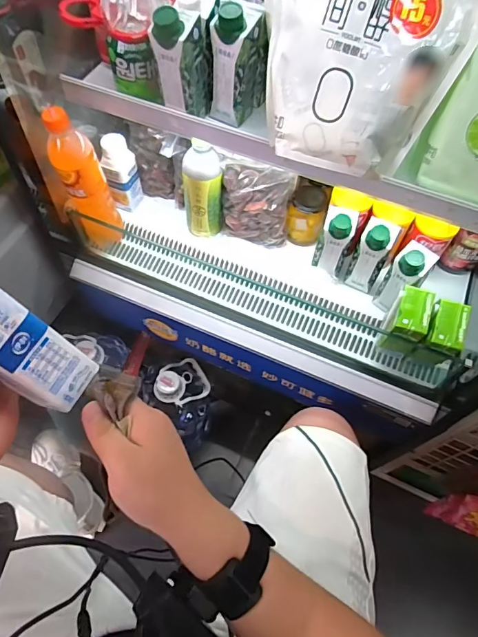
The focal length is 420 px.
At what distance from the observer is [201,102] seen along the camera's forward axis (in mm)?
550

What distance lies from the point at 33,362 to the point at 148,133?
0.564m

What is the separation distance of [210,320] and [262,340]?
0.106 m

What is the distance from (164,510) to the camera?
0.978ft

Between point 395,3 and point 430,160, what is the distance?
16.2 centimetres

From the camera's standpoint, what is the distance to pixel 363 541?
51.6cm

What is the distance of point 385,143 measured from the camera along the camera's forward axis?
464 millimetres

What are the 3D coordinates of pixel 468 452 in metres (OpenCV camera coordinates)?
(0.402, 0.236, 0.742)

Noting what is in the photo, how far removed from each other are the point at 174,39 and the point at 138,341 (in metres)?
0.346

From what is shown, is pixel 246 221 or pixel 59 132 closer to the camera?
pixel 59 132

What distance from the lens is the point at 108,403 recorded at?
0.318 m

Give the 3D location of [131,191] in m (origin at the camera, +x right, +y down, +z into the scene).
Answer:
(-0.197, -0.234, 0.777)

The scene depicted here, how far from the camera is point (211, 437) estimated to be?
1.124 m

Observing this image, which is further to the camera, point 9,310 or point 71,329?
point 71,329

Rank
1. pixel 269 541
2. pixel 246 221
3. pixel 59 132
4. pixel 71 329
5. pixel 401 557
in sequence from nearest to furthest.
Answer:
pixel 269 541 → pixel 59 132 → pixel 246 221 → pixel 71 329 → pixel 401 557

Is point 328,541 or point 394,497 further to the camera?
point 394,497

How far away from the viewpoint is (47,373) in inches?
12.43

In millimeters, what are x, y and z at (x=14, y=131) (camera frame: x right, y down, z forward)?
(-301, -250, 565)

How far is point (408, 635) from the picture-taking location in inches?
46.05

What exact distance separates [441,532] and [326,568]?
0.805 m

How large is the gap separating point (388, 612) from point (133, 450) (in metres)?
1.277

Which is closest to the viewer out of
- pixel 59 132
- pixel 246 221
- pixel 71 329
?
pixel 59 132

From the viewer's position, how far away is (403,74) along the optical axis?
0.429 metres
